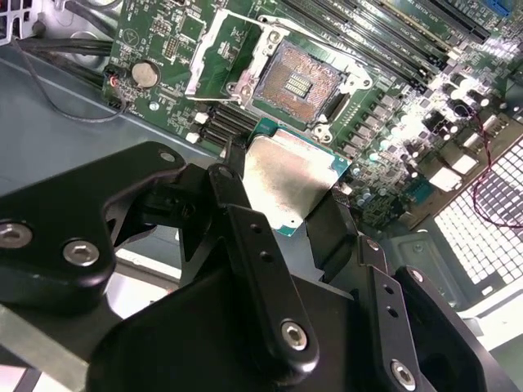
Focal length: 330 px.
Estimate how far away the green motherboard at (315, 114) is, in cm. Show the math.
Actual size ≈ 31.3 cm
Edges: (135, 114), (506, 114)
Size in the image = 506 − 135 = 371 px
Distance from the camera = focal length × actual size ÷ size in the image = 330 × 31.3 ÷ 371 = 27.8 cm
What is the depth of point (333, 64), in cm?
25.2
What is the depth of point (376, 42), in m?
0.24
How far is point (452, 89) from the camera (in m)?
0.26
